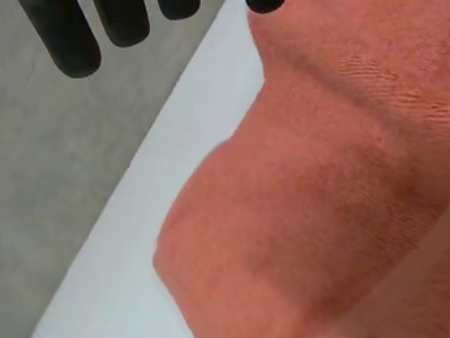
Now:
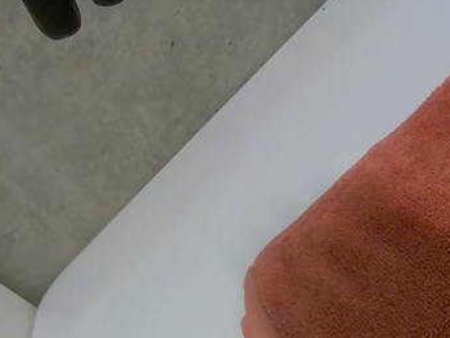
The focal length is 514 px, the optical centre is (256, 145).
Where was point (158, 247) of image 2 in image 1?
[130, 272]
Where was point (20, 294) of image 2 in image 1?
out of view
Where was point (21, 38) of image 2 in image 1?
out of view
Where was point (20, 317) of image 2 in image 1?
out of view
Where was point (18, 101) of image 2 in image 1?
out of view
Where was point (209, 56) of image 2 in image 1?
[129, 72]
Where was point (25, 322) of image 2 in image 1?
out of view
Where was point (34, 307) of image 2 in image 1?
out of view
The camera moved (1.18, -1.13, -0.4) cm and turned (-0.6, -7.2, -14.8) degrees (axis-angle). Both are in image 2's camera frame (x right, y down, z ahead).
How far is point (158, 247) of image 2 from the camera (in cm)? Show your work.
Same point in image 1: (130, 272)
Lens distortion: small
Without the rotation = (130, 272) rotated by (0.6, 7.2, 14.8) degrees = (170, 236)
Parallax in x = 170 - 158 = 12 px
Pixels from centre = 170 - 256 = -86 px
Depth = (focal length · move right - pixels from centre · move ahead) / parallax = (514 · 1.18 - (-86) · (-0.4)) / 12 = (606.52 - 34.4) / 12 = 572.12 / 12 = 47.7 cm
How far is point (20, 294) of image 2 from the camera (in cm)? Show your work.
Same point in image 1: out of view, so can't triangulate
Depth by eye ≈ 64.2 cm
